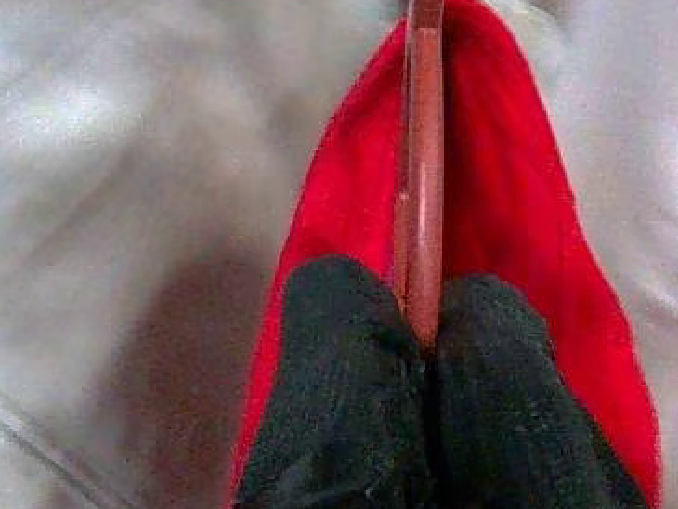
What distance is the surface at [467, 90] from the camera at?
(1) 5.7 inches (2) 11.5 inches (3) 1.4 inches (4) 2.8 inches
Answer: 1
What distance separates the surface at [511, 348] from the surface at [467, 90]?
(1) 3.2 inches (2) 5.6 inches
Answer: 1
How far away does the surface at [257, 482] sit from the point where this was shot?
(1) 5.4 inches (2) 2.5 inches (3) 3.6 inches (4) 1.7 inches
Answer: 2
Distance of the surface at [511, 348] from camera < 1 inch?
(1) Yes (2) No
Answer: 2
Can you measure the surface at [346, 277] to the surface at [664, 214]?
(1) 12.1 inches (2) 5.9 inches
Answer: 1
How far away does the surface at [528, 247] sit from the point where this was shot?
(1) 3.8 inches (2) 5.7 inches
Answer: 2
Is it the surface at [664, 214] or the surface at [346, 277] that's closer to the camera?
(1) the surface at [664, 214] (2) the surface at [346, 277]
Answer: 2
